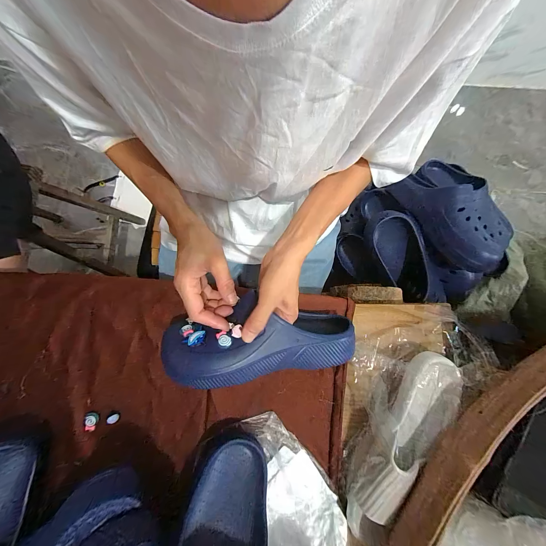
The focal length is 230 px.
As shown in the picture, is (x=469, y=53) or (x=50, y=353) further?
(x=50, y=353)

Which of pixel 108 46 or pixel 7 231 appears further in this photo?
pixel 7 231

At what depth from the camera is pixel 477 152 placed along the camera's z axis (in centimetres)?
135.5

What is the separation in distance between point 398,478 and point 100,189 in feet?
4.752

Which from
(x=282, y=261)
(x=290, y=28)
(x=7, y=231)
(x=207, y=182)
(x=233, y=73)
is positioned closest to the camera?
(x=290, y=28)

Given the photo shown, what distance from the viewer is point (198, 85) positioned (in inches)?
7.50

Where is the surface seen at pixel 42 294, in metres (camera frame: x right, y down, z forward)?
(-0.393, 0.036, 0.400)

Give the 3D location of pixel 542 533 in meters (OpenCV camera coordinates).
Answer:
(0.280, 0.269, 0.243)

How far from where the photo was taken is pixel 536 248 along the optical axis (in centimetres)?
108.5

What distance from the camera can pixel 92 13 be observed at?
0.530 feet

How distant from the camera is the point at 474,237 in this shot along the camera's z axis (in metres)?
0.433

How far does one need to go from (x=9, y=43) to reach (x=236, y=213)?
281 mm

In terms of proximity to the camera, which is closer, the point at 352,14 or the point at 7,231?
the point at 352,14

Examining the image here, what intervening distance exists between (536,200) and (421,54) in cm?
174.8

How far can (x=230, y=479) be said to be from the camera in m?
0.311

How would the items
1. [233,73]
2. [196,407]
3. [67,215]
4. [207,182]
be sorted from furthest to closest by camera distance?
[67,215] → [196,407] → [207,182] → [233,73]

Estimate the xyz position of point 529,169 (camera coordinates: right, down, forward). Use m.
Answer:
(1.432, -0.577, 1.313)

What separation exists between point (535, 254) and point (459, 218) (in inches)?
39.76

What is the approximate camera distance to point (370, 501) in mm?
291

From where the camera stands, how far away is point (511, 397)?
0.282 meters

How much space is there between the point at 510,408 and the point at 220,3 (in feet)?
1.505

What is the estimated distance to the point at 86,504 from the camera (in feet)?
0.832

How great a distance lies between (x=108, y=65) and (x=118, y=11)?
0.178 ft
